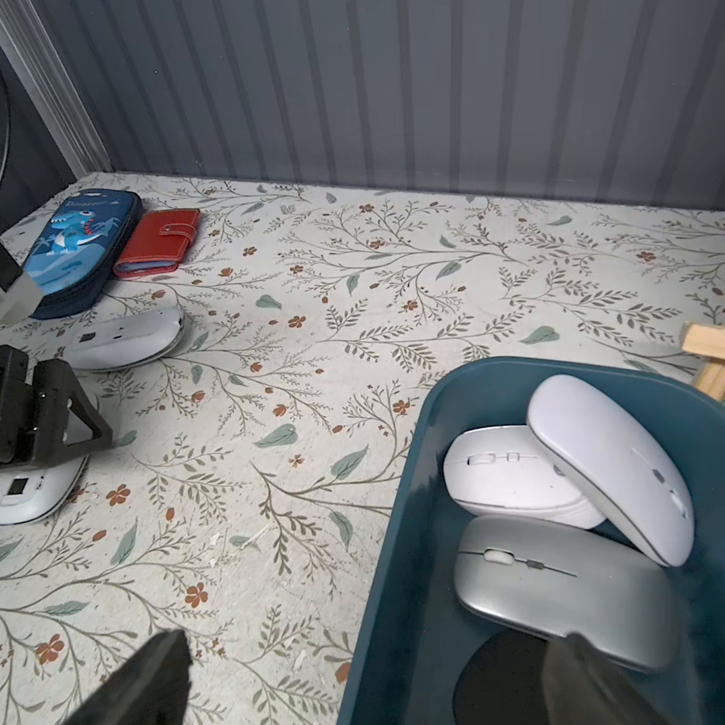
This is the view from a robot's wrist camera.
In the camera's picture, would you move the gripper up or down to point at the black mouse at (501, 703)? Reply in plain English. The gripper should go down.
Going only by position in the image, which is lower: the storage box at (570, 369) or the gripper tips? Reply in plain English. The gripper tips are lower in the image.
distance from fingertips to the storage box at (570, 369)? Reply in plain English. 8.6 in, roughly.
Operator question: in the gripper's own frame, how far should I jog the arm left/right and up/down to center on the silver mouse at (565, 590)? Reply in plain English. Move 3.8 in to the right and 3.7 in down.
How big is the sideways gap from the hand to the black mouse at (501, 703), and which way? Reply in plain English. Estimate: 2.4 in to the right.
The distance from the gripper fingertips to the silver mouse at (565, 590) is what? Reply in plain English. Distance is 6.6 in.
